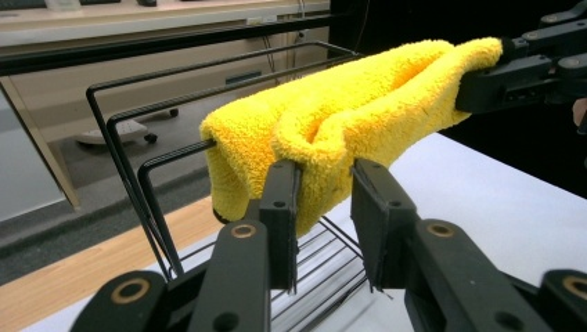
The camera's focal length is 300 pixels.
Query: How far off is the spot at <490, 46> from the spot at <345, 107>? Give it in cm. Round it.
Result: 8 cm
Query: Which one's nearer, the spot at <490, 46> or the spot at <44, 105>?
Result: the spot at <490, 46>
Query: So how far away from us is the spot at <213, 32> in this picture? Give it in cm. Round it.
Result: 101 cm
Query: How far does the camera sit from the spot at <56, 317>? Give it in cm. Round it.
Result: 33 cm
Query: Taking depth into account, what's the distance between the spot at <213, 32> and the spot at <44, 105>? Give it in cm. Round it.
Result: 68 cm
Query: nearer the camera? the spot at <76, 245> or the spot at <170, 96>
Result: the spot at <76, 245>
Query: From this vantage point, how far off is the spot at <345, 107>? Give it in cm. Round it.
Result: 16 cm
